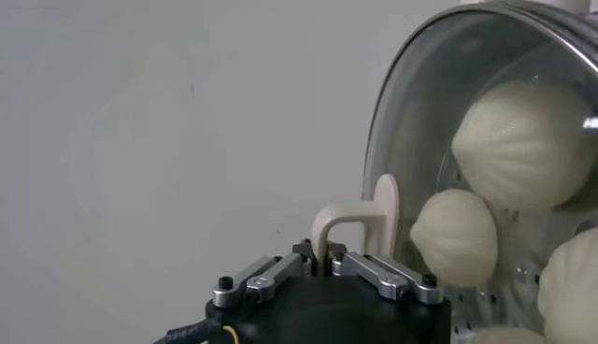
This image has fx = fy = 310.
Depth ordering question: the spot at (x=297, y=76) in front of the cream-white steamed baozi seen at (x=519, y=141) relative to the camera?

No

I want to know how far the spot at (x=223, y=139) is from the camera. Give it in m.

0.49m

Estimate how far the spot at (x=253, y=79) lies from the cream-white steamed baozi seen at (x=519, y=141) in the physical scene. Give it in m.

0.39m

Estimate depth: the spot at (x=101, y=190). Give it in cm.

51cm

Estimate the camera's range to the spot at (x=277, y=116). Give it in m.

0.49m

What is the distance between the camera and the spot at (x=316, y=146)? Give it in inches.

20in

